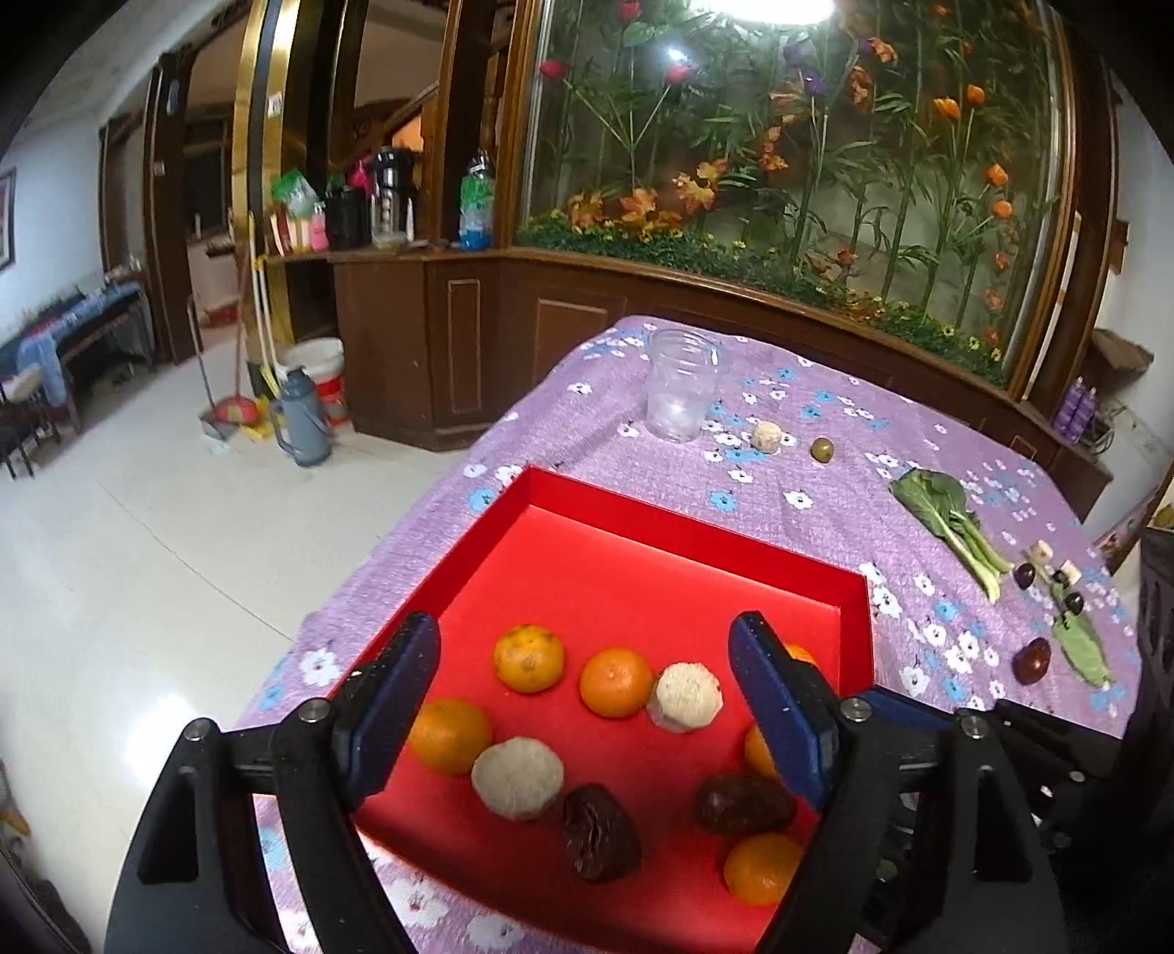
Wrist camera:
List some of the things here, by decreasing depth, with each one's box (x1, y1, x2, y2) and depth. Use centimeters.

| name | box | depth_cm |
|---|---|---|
| white bucket | [278, 338, 349, 426] | 148.8 |
| gray thermos jug | [270, 367, 331, 467] | 139.7 |
| green olive | [810, 437, 834, 464] | 40.2 |
| small beige ball | [750, 421, 783, 454] | 39.6 |
| clear plastic cup | [646, 329, 723, 443] | 35.5 |
| green leafy vegetable | [889, 469, 1012, 603] | 34.8 |
| red box | [355, 467, 873, 954] | 27.2 |
| orange fruit | [493, 625, 565, 693] | 19.1 |
| orange fruit | [579, 647, 655, 718] | 19.0 |
| beige round slice | [646, 663, 723, 734] | 18.6 |
| orange fruit | [407, 699, 492, 776] | 15.3 |
| dark brown dried date | [695, 771, 797, 836] | 14.3 |
| beige round slice | [471, 737, 564, 820] | 14.2 |
| dark brown dried date | [562, 784, 641, 883] | 13.2 |

